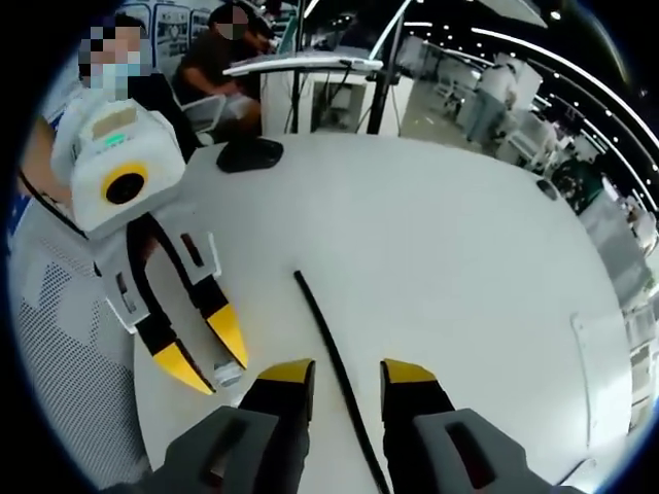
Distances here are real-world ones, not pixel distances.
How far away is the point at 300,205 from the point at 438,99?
4.75 metres

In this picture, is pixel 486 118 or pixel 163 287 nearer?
pixel 163 287

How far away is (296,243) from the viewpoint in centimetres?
21.3

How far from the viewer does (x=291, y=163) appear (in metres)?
0.29

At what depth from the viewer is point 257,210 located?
0.764 feet

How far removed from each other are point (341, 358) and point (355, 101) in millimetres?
2080

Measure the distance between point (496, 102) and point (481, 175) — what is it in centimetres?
298.7

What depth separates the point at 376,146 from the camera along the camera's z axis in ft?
1.16

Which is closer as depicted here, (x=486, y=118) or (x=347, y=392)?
(x=347, y=392)

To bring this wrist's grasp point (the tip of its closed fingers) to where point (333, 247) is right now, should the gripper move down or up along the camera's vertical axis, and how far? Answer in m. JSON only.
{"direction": "up", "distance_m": 0.070}

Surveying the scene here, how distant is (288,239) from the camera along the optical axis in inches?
8.47

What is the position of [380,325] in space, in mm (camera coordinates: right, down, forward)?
(35, 59, 177)

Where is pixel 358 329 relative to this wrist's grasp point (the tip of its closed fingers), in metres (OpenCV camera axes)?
(0.012, -0.001, 0.047)

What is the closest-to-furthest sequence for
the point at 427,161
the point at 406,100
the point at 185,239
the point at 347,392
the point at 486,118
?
the point at 185,239 → the point at 347,392 → the point at 427,161 → the point at 406,100 → the point at 486,118

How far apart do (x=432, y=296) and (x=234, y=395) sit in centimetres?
19.7

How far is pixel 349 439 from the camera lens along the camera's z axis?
0.12 m

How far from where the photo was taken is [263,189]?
253mm

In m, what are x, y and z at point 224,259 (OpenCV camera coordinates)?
(-0.112, 0.004, 0.192)

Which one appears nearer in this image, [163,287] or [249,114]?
[163,287]

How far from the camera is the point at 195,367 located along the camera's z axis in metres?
0.11

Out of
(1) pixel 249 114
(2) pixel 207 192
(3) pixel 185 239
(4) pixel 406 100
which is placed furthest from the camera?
(4) pixel 406 100

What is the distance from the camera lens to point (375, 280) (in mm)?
201

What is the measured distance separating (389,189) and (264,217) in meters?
0.17

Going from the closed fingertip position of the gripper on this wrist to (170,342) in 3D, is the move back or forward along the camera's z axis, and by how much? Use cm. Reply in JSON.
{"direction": "back", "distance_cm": 2.8}

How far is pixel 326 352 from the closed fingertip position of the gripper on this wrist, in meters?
0.04

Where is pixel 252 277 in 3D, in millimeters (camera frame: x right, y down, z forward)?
(-79, 19, 187)

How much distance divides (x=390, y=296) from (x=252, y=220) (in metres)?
0.16
